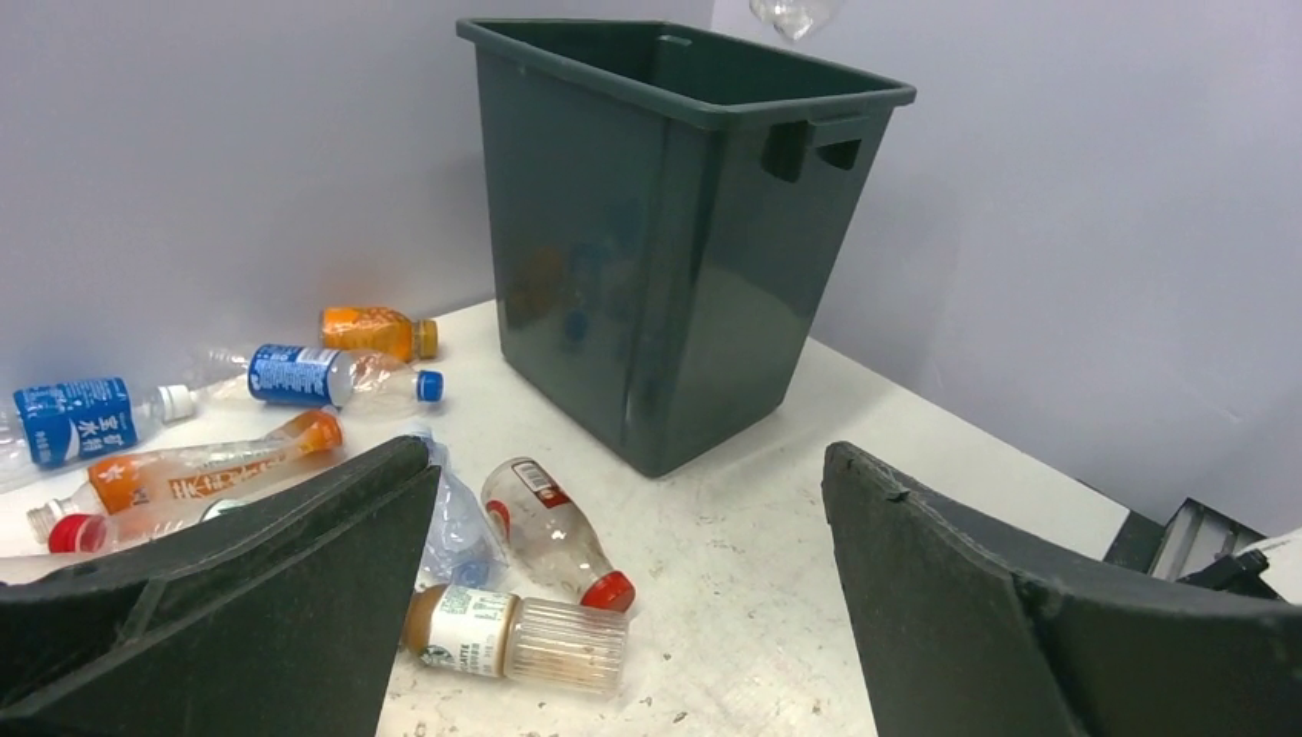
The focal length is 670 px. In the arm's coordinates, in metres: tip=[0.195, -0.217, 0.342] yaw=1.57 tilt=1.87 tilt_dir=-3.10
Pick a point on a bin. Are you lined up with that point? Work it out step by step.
Bin: pixel (680, 138)
Where the gripper would land, going straight down: below the image
Gap right in the image: about 0.024 m
Gap up in the image: about 0.327 m
Image right, in the arm's axes = (cos(yaw), sin(yaw)) = (cos(1.57), sin(1.57)) = (0.001, 1.000)
Image up, in the arm's axes = (-sin(yaw), cos(yaw)) = (-1.000, 0.001)
Move = gap right * image right + gap up * image up = 0.024 * (0.001, 1.000) + 0.327 * (-1.000, 0.001) = (-0.327, 0.024) m
Target = tip + move = (0.195, -0.217) + (-0.327, 0.024) = (-0.132, -0.193) m
Length of the move = sqrt((-0.327)^2 + 0.024^2) = 0.328 m
Lined up (within 0.02 m)? 0.328 >= 0.02, so no
